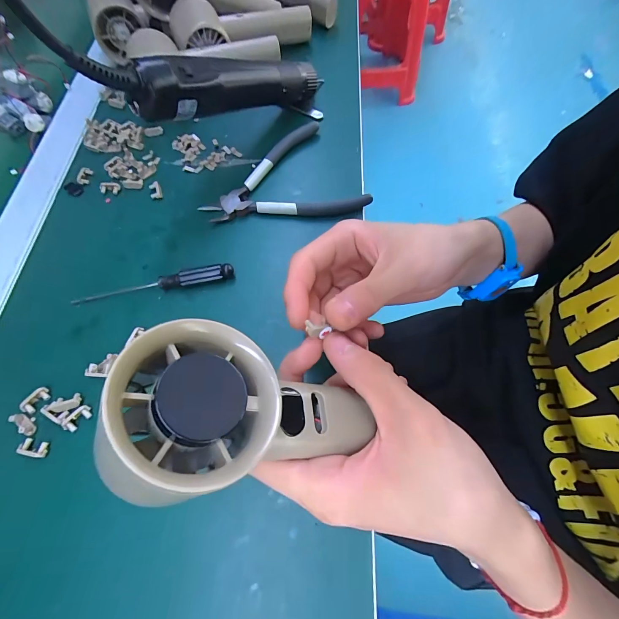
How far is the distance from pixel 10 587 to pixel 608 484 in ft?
1.34

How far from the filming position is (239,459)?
4.14 inches

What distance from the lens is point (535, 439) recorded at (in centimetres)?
29.3

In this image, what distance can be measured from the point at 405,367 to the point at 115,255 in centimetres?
30.5

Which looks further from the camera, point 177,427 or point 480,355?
point 480,355

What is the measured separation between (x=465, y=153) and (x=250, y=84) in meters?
1.83

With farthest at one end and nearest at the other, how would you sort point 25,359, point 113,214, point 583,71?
point 583,71
point 113,214
point 25,359

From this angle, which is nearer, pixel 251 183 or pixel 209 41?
pixel 251 183

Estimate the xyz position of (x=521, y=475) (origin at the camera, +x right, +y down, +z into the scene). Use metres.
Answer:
(0.198, 0.155, 0.288)

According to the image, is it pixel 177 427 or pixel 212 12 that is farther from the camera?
pixel 212 12

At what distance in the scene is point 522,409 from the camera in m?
0.30

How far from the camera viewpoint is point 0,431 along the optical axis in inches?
8.47

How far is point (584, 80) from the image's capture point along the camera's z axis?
1.42 metres

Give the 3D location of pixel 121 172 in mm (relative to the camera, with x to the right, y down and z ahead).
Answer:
(-186, -136, 305)

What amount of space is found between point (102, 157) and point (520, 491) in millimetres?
522

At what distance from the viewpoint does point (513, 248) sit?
10.07 inches

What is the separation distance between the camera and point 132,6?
1.137 feet

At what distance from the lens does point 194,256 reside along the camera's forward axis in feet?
0.91

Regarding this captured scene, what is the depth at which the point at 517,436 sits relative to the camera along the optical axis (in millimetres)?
297

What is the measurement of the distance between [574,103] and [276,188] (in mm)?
1895

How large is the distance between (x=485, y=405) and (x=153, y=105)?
0.39m

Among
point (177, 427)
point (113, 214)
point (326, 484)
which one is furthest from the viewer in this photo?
point (113, 214)

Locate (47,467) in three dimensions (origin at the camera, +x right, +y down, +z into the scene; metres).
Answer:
(-0.177, 0.107, 0.209)
